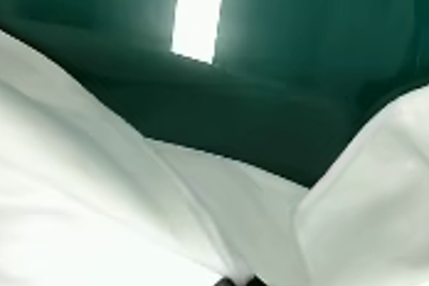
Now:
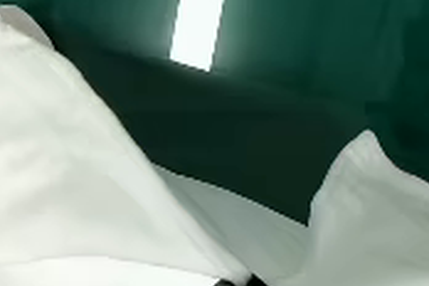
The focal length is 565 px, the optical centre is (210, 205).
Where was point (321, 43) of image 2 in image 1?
[288, 91]
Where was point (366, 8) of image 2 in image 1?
[339, 49]
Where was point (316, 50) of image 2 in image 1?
[283, 99]
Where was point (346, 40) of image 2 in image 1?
[317, 87]
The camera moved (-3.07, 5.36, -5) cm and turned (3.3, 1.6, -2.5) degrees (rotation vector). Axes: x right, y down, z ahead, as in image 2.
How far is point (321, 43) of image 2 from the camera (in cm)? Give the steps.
Same point in image 1: (288, 91)
Lens distortion: small
With the camera's turn undone = (288, 91) rotated by (-3.3, -1.6, 2.5) degrees = (275, 128)
Disparity in y = 128 - 43 = 85 px
Pixels from centre = 128 - 205 = -77 px
Depth = (focal length * move down - pixels from centre * move ahead) / disparity = (565 * 5.36 - (-77) * (-5)) / 85 = (3028.4 - 385) / 85 = 2643.4 / 85 = 31.1 cm
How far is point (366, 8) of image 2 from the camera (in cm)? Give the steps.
Same point in image 1: (339, 49)
Lens distortion: small
With the camera's turn undone = (339, 49) rotated by (-3.3, -1.6, 2.5) degrees = (327, 90)
Disparity in y = 90 - 8 = 82 px
Pixels from centre = 90 - 205 = -115 px
Depth = (focal length * move down - pixels from centre * move ahead) / disparity = (565 * 5.36 - (-115) * (-5)) / 82 = (3028.4 - 575) / 82 = 2453.4 / 82 = 29.9 cm
